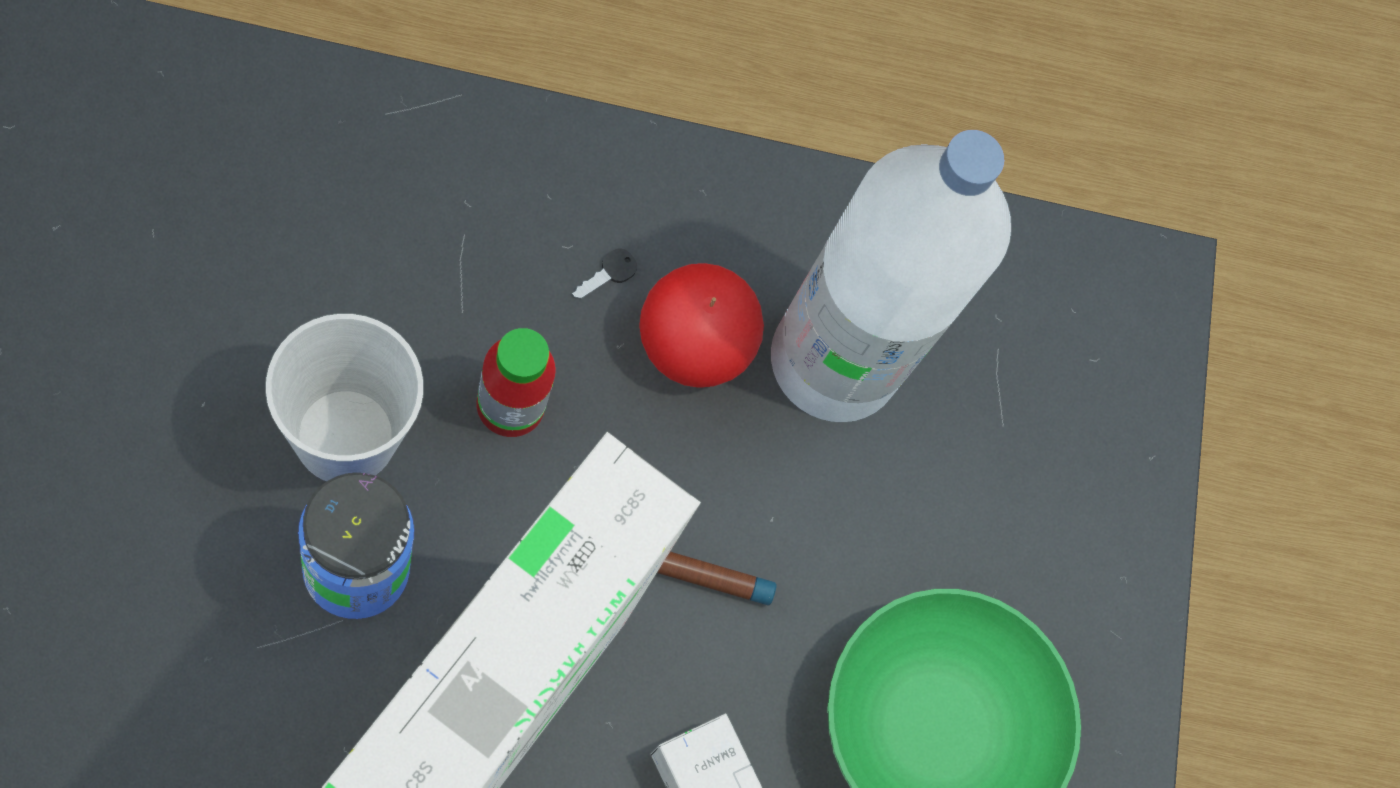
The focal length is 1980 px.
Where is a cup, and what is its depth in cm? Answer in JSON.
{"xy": [344, 393], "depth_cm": 123.2}
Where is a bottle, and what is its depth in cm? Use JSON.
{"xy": [893, 276], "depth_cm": 106.6}
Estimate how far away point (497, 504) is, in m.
1.23
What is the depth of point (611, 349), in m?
1.27
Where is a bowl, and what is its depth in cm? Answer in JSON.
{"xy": [952, 698], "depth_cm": 123.5}
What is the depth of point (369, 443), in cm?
122.5
